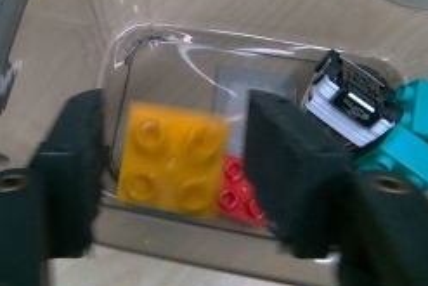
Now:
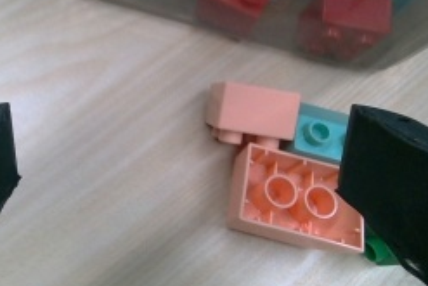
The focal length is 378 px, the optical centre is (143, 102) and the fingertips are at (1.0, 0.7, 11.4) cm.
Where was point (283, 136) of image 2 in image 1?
out of view
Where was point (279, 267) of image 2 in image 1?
out of view
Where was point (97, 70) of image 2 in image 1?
[135, 282]
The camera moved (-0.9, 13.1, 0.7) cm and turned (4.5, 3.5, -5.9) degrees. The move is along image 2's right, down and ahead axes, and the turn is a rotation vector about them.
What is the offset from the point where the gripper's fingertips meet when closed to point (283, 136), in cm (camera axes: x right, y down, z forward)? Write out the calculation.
Same point in image 1: out of view, so can't triangulate
Estimated depth ≈ 15.3 cm
Right of the camera = (x - centre x) · depth / focal length = (283 - 143) · 15.3 / 378 = 5.7 cm
Down from the camera = (y - centre y) · depth / focal length = (136 - 102) · 15.3 / 378 = 1.4 cm
From the fingertips = (right, down, depth) - fingertips = (5.7, 1.4, 15.3) - (1.0, 0.7, 11.4) = (4.7, 0.7, 3.9) cm
Between the fingers? no
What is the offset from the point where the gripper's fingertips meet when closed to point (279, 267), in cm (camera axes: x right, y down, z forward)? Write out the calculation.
Same point in image 1: out of view, so can't triangulate
Estimated depth ≈ 15.8 cm
Right of the camera ≈ 5.8 cm
Down from the camera ≈ 7.0 cm
From the fingertips = (right, down, depth) - fingertips = (5.8, 7.0, 15.8) - (1.0, 0.7, 11.4) = (4.8, 6.3, 4.4) cm
Between the fingers? no
